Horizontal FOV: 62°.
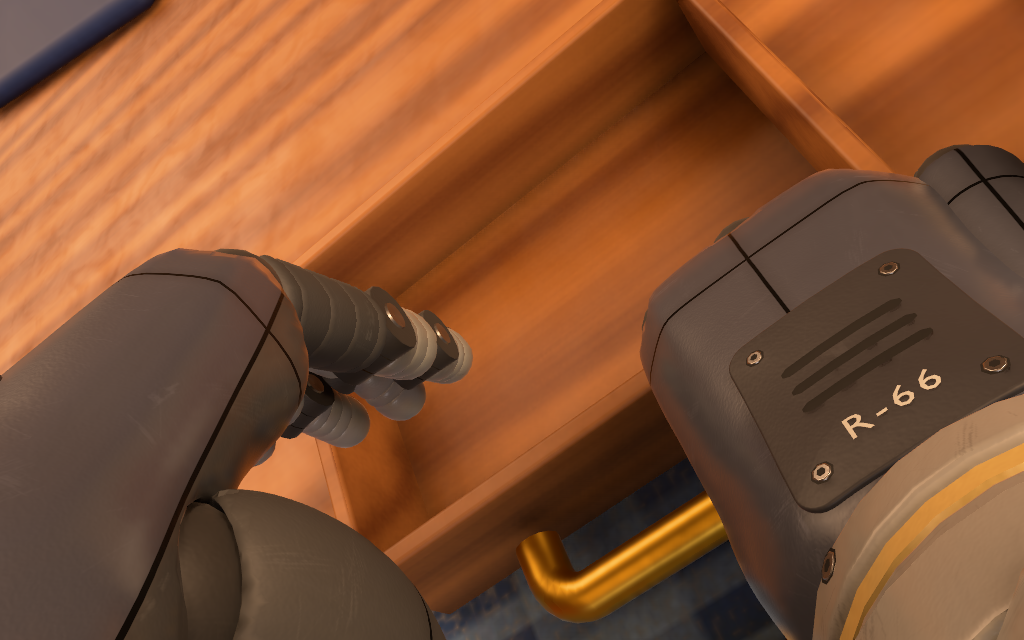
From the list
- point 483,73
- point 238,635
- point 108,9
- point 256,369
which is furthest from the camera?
point 108,9

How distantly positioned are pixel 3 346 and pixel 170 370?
25.66 inches

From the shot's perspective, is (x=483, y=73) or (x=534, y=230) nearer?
(x=534, y=230)

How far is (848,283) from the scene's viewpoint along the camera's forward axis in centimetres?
13.5

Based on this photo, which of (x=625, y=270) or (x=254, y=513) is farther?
(x=625, y=270)

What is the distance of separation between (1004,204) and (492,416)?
0.802 feet

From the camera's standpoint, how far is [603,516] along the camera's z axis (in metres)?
0.32

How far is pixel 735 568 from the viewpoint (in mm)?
283

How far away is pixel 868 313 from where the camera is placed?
12.7 cm

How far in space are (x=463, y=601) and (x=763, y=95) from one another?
221mm

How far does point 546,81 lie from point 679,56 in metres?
0.06

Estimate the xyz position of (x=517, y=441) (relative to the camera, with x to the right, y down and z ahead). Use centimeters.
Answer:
(0.2, 4.9, 34.7)

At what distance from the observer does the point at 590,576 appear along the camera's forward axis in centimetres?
26.9

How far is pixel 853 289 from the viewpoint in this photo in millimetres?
133

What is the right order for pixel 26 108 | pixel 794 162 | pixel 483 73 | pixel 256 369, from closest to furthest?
pixel 256 369 < pixel 794 162 < pixel 483 73 < pixel 26 108

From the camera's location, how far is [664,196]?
356 mm

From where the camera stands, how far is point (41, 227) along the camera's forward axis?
2.305 feet

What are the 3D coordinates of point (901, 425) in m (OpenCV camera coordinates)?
(0.048, 0.013, 0.106)

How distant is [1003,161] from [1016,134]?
18.1 centimetres

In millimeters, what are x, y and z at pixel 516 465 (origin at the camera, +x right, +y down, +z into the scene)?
(1, 47, 279)

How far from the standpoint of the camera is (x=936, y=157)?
6.34 inches

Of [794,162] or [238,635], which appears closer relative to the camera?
[238,635]

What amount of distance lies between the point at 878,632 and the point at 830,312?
0.228 feet
